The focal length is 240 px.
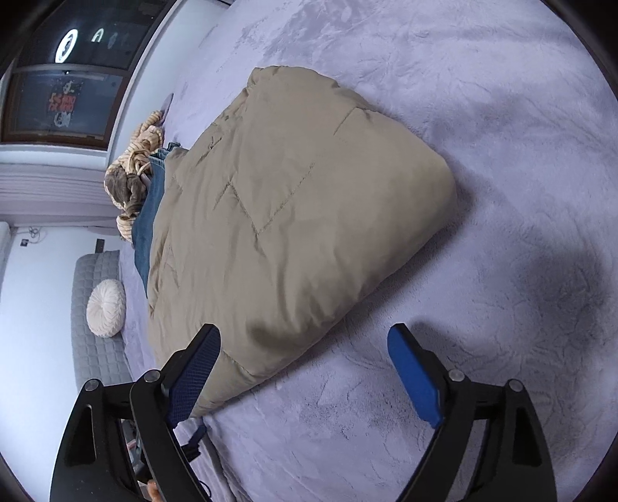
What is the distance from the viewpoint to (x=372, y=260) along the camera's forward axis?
0.327 feet

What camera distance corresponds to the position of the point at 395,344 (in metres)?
0.100

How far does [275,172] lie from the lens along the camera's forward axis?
13.2 centimetres

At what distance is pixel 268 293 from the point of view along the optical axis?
12.7 cm

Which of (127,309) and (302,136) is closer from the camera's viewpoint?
(302,136)

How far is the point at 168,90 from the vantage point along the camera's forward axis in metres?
1.158

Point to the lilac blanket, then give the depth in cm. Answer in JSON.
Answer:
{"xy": [483, 270], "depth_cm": 9.3}

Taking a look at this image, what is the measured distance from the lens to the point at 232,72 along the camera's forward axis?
0.350 m

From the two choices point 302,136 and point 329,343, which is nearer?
point 302,136

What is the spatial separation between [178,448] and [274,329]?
0.090 m

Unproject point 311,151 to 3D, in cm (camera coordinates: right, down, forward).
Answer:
(0.4, -5.8, 11.5)

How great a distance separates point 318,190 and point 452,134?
86mm

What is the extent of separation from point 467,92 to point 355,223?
0.112 meters

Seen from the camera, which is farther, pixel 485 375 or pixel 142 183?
pixel 142 183

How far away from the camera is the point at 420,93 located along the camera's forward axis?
0.363 ft

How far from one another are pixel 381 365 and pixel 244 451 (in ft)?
0.835

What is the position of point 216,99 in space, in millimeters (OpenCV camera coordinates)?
(-179, -339, 386)

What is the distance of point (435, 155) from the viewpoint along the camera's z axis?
0.246ft
